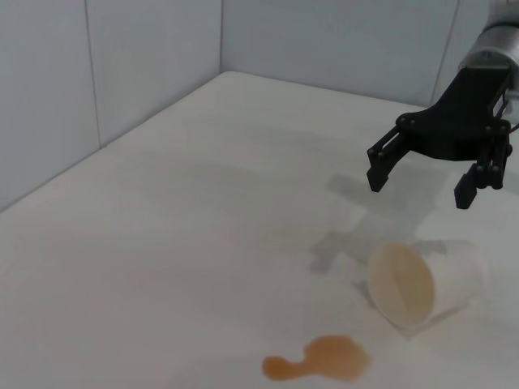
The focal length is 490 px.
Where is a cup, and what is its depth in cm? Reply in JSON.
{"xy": [422, 284], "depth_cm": 40.3}
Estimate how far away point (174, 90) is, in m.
0.809
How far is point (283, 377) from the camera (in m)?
0.367
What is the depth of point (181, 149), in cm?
67.0
